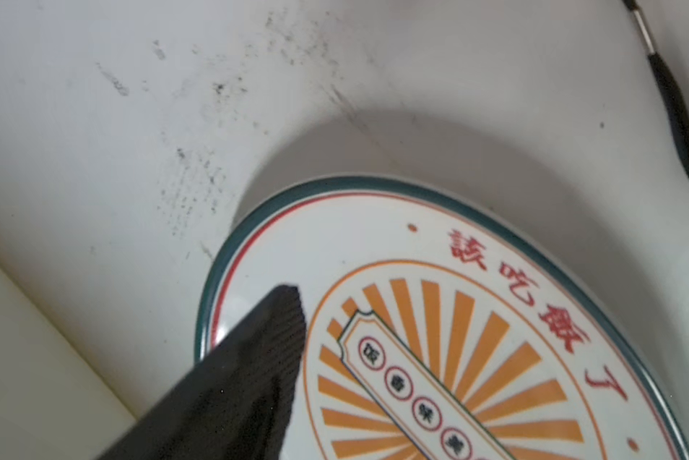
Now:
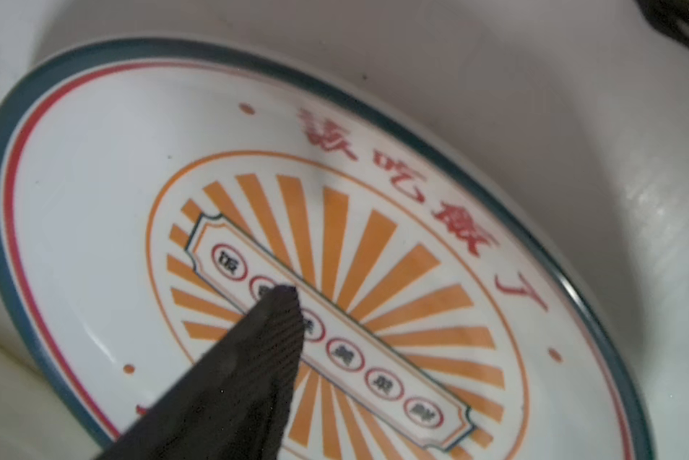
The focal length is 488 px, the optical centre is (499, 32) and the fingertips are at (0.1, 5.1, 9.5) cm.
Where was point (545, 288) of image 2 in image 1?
[628, 381]
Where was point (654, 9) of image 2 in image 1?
out of view
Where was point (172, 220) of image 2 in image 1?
[333, 315]
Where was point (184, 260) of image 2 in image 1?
[334, 350]
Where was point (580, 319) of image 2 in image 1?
[656, 409]
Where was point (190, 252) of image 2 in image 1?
[341, 343]
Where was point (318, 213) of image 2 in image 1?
[449, 312]
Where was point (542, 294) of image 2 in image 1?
[624, 387]
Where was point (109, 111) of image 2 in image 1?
[310, 225]
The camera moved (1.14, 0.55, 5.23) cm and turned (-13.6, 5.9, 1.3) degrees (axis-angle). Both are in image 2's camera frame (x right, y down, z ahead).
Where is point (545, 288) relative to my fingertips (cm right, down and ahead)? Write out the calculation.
Same point in image 1: (628, 381)
Lens distortion: small, but non-square pixels can throw off triangulation
Estimated depth ≈ 9.4 cm
Right of the camera ≈ 0.9 cm
Down from the camera ≈ 4.6 cm
Offset = (right, down, depth) - fingertips = (0.9, 4.6, 9.4) - (0.1, 5.1, 9.5) = (0.8, -0.5, -0.1) cm
If I closed now, would that point be between the fingertips? yes
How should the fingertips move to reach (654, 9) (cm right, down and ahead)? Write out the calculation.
Same point in image 1: out of view, so can't triangulate
Estimated depth ≈ 8.1 cm
Right of the camera = (x - centre x) * depth / focal length = (654 - 499) * 8.1 / 488 = 2.6 cm
Down from the camera = (y - centre y) * depth / focal length = (9 - 32) * 8.1 / 488 = -0.4 cm
Offset = (right, down, depth) - fingertips = (2.6, -0.4, 8.1) - (0.1, 5.1, 9.5) = (2.5, -5.5, -1.4) cm
If I closed now, would that point be between the fingertips? no
